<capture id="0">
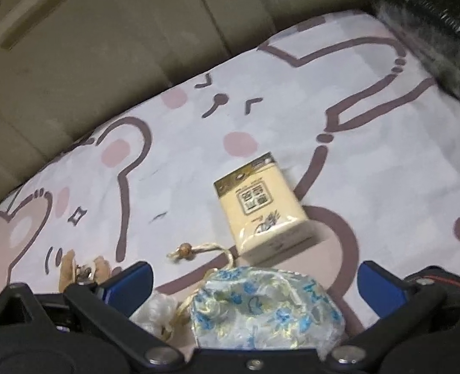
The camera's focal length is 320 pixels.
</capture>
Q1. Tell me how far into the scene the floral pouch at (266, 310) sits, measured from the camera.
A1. The floral pouch at (266, 310) sits about 18.6 cm away.

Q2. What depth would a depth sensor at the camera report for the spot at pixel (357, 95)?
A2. 27.5 cm.

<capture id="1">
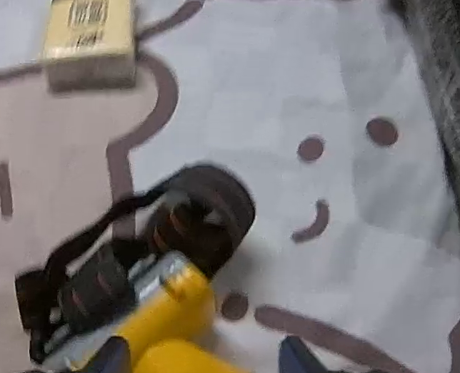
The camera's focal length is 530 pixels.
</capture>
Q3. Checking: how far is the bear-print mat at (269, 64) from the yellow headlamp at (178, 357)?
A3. About 19.1 cm apart.

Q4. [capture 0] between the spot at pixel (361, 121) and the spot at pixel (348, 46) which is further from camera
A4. The spot at pixel (348, 46) is deeper.

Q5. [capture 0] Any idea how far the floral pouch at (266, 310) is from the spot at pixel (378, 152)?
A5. Straight line: 15.1 cm.

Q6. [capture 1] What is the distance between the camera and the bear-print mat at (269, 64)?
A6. Roughly 31.4 cm.

